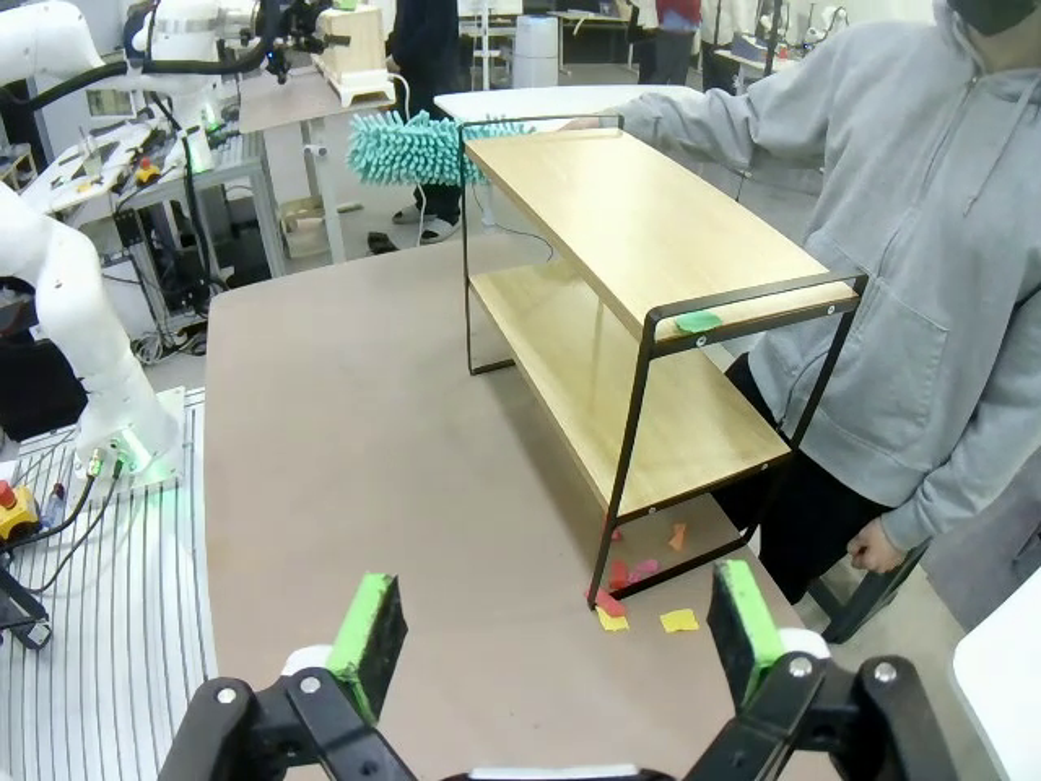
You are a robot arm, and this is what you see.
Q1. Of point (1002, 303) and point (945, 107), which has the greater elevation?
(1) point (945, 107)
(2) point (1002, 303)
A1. (1) point (945, 107)

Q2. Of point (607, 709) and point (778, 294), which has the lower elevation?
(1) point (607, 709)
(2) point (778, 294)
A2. (1) point (607, 709)

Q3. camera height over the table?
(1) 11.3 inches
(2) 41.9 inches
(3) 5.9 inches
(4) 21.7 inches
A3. (4) 21.7 inches

